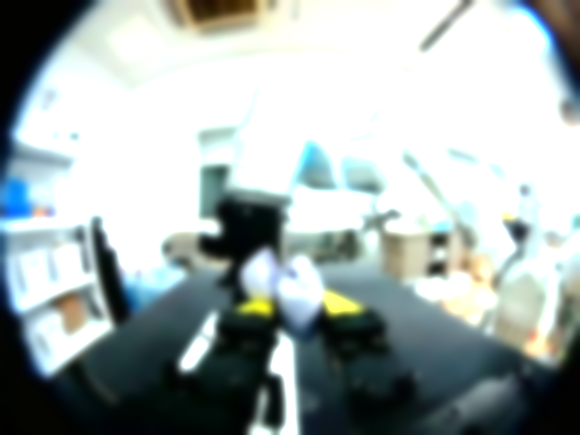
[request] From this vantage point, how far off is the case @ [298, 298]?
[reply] 0.09 m.
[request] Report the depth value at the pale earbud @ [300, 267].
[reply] 0.11 m.
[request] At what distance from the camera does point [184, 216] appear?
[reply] 2.93 m.
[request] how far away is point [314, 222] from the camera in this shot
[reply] 3.02 m.
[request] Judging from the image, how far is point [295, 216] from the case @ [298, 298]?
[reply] 2.92 m.
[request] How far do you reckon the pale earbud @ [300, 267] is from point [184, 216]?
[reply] 3.47 m.
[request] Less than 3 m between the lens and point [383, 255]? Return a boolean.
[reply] True
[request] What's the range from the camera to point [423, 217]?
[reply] 2.33 m.
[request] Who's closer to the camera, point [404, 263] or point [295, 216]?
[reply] Point [404, 263].
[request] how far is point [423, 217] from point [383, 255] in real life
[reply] 0.98 m.
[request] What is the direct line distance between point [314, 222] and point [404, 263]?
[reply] 1.65 m.
